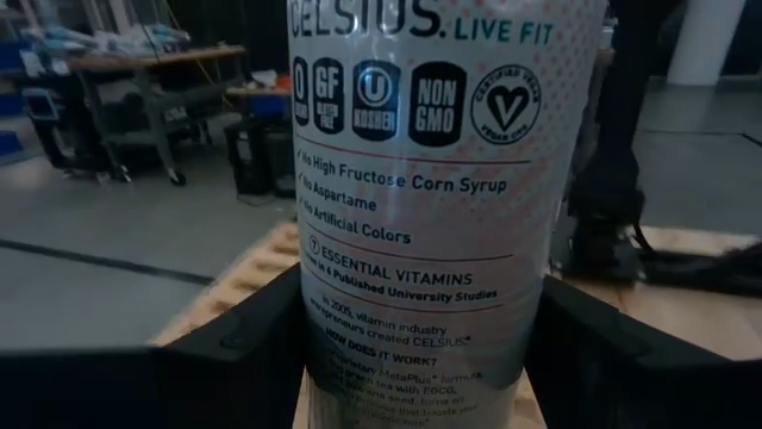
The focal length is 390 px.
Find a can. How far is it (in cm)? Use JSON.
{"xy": [441, 203], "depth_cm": 6.0}
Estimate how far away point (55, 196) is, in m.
3.067
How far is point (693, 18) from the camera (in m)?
5.044
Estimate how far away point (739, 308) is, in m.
0.494
